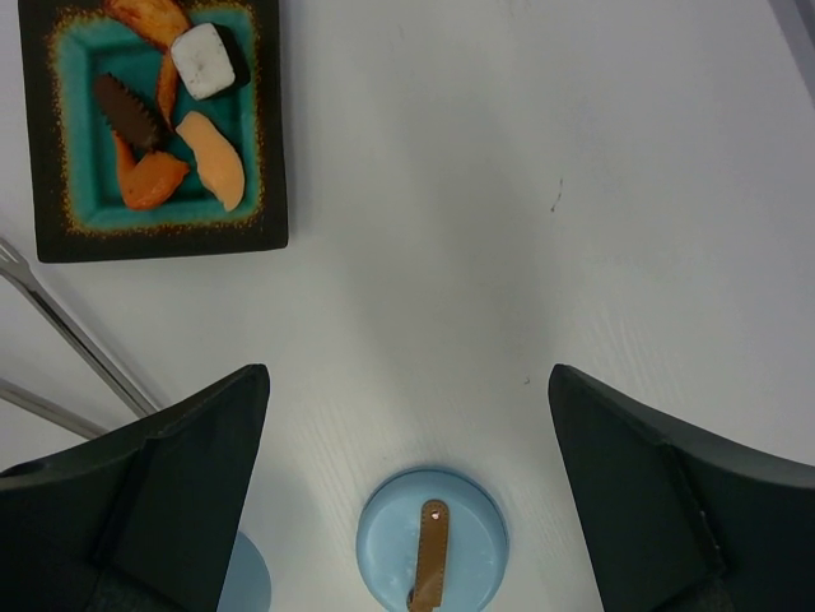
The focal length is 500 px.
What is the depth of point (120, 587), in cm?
7.6
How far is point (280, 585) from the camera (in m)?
0.38
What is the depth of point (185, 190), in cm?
37.2
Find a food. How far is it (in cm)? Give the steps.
Location: (219, 165)
Edge pixels: (191, 112), (237, 204)
Span in the image = sqrt((237 - 191)^2 + (204 - 112)^2) = 103 px
Real span ≈ 7.8 cm
Distance from the camera = focal length * real span / span in the image = 500 * 7.8 / 103 = 37.9 cm
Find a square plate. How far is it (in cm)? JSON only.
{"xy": [71, 43], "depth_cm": 37.6}
